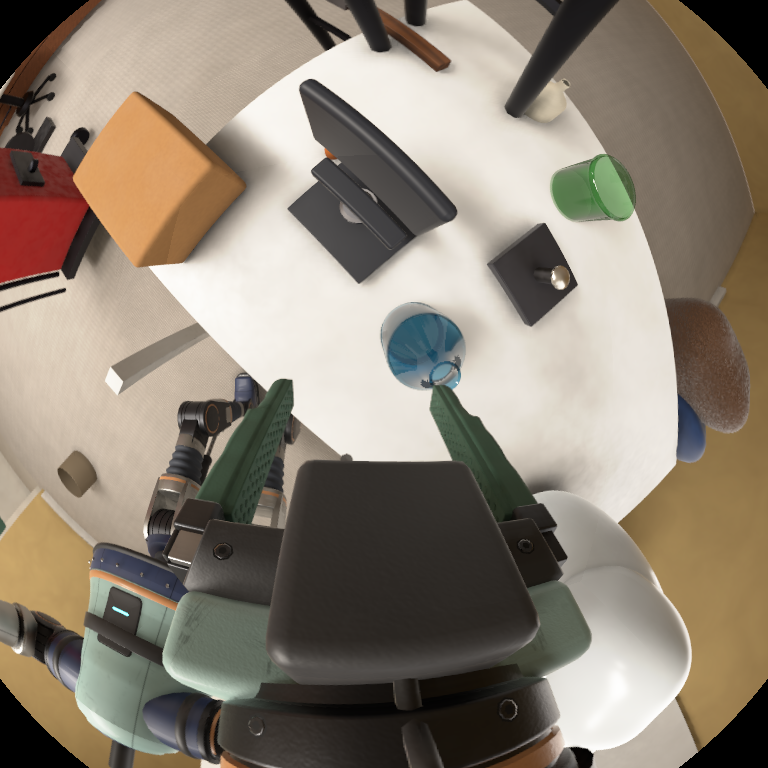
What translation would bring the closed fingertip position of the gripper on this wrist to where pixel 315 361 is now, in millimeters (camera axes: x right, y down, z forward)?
(-93, -41, 271)

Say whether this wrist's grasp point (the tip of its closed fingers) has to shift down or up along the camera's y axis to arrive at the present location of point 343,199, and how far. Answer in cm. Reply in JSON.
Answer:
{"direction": "up", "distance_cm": 20.1}

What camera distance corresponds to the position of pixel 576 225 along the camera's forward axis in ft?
1.239

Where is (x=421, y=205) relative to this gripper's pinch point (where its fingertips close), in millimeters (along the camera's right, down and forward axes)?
(36, -120, -8)

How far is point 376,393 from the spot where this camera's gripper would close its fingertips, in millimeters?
302

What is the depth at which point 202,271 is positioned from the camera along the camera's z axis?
14.34 inches

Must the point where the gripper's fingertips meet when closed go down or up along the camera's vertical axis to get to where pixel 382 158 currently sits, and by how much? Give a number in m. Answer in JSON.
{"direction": "up", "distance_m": 0.141}

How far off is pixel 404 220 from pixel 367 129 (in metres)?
0.099

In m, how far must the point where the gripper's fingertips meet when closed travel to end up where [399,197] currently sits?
0.142

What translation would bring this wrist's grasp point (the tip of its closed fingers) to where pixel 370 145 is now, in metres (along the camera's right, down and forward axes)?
(0.004, -0.148, -0.035)

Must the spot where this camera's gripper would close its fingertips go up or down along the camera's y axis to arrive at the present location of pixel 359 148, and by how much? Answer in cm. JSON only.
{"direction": "up", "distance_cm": 16.0}

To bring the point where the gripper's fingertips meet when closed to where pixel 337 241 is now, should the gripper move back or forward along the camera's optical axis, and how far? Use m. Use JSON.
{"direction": "forward", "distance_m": 0.189}

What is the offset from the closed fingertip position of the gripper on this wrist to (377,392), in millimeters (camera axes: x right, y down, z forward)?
(2, 7, 301)

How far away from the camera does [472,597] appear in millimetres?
26

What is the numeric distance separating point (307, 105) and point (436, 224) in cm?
12.6

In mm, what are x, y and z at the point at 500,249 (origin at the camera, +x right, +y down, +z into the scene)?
(179, -207, 392)

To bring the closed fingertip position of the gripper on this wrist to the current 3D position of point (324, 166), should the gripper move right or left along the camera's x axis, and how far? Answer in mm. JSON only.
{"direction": "left", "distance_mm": 51}

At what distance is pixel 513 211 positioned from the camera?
1.208 ft

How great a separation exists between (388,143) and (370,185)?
0.256 feet

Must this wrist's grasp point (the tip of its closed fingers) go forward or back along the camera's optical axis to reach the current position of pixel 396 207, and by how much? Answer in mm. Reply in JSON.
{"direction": "forward", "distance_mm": 37}
